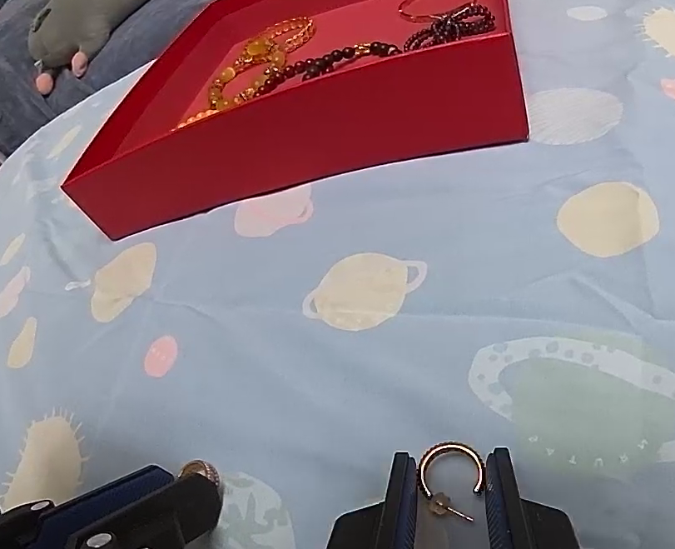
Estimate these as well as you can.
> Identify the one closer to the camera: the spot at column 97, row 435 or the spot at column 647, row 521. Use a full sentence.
Depth-wise, of the spot at column 97, row 435 and the spot at column 647, row 521, the nearer is the spot at column 647, row 521.
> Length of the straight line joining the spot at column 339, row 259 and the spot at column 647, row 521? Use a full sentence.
The straight-line distance between the spot at column 339, row 259 and the spot at column 647, row 521 is 5.4 inches.
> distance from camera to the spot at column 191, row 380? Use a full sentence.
From the viewpoint of this photo, the spot at column 191, row 380 is 7.5 inches away.
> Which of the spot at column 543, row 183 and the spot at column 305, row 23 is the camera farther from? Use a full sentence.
Measured from the camera, the farther of the spot at column 543, row 183 and the spot at column 305, row 23 is the spot at column 305, row 23.
